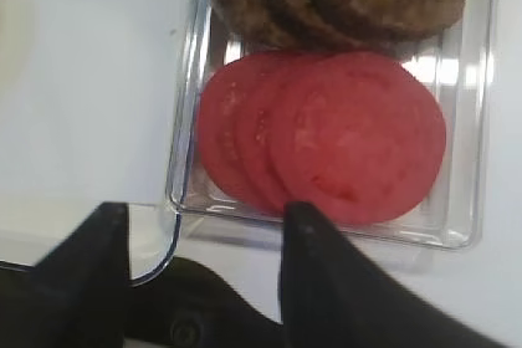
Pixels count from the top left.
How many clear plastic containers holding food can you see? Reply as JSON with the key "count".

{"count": 1}

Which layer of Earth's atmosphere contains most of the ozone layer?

The stratosphere

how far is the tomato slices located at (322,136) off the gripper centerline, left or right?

5.4 cm to the right.

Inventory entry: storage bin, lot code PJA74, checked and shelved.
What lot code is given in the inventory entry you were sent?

PJA74

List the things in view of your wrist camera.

I can see round red slices and some brown food in a clear plastic container, with dark gripper fingers in front.

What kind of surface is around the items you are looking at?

It is a plain white or very pale surface.

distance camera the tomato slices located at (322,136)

Roughly 28.0 cm.

